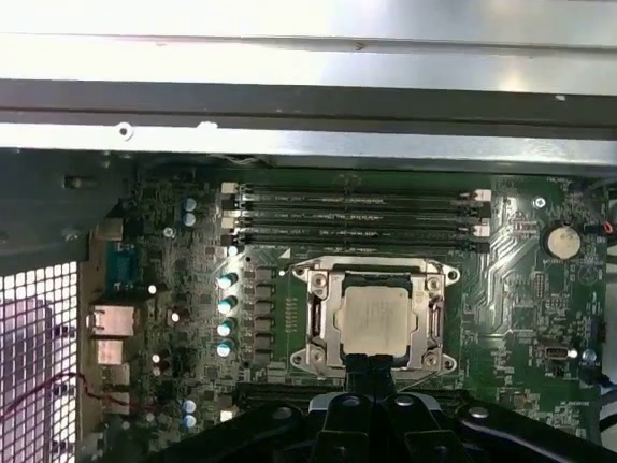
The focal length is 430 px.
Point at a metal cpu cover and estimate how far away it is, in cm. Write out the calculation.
Position in the image: (373, 306)
Edges: (307, 316), (442, 319)
Span in pixels = √((442 − 307)² + (319 − 316)²) = 135 px
Real span ≈ 8.1 cm
Depth = focal length × real span ÷ span in pixels = 430 × 8.1 ÷ 135 = 25.8 cm
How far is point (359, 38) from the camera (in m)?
0.29
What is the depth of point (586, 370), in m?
0.26
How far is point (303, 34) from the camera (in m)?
0.28
